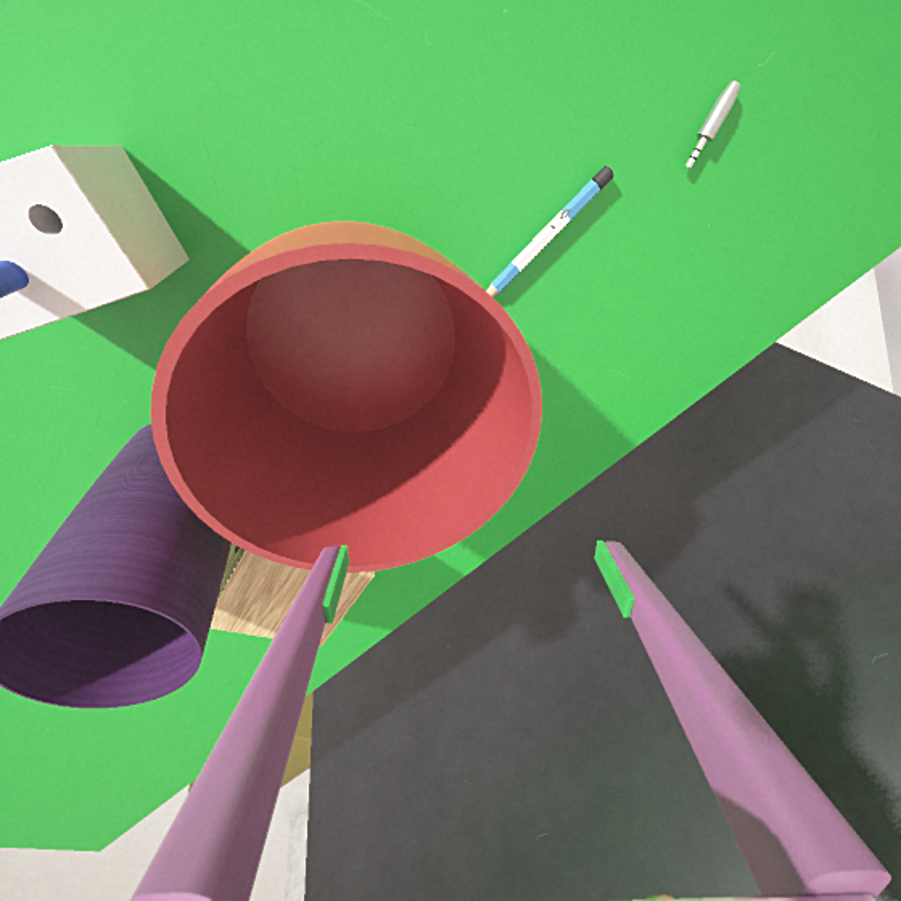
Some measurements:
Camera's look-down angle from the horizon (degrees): 54
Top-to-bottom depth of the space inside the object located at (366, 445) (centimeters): 10.1
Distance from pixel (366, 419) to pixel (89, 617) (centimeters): 16.4
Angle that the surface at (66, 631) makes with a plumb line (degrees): 0
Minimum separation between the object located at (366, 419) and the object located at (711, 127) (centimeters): 13.2
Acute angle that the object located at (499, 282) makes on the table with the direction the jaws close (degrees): 44
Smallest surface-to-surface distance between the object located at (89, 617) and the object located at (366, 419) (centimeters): 2.5
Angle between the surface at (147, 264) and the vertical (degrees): 0
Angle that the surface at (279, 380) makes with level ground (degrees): 0
